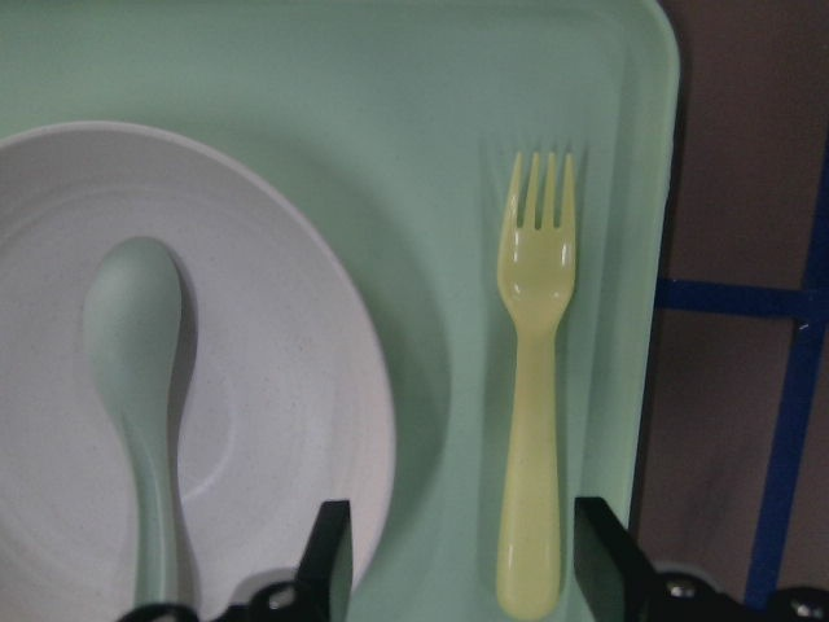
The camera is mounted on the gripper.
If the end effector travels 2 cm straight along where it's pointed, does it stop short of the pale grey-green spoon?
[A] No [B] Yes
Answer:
B
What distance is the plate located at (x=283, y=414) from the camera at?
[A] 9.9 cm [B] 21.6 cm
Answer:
B
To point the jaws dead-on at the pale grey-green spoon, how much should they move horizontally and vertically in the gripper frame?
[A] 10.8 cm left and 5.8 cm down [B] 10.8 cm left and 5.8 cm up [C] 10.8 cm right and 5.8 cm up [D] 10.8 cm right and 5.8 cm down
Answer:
B
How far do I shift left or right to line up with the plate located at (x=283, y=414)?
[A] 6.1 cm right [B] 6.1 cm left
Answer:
B
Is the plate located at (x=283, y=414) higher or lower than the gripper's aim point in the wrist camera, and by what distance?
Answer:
1.6 cm up
